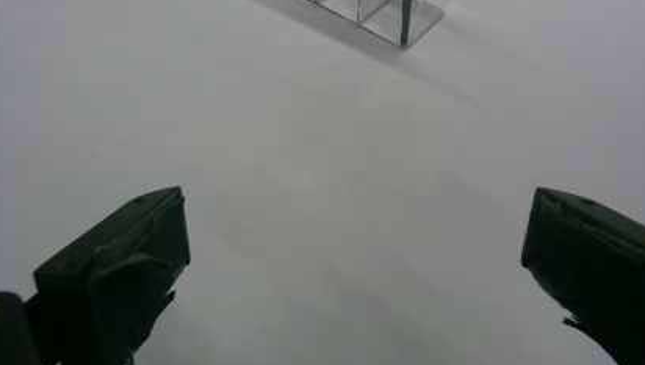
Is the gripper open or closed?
The gripper is open.
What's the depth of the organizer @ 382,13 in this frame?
24.6 cm
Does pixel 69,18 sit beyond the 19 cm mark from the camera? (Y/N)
Y
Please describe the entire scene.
Two black gripper fingers with worn, ragged edges extend into view from the left and right sides over a smooth, whitish-grey surface. At the top, a transparent container with a divider is partly visible, and a dark, slender item stands inside it. The area between the fingers is empty.
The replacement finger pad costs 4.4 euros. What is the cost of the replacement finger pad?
4.4 euros
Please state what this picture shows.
The picture shows two dark gripper fingers above a plain, pale surface, with part of a clear container visible at the top edge.
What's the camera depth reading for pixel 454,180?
19.4 cm
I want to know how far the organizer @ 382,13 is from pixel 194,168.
17.1 cm
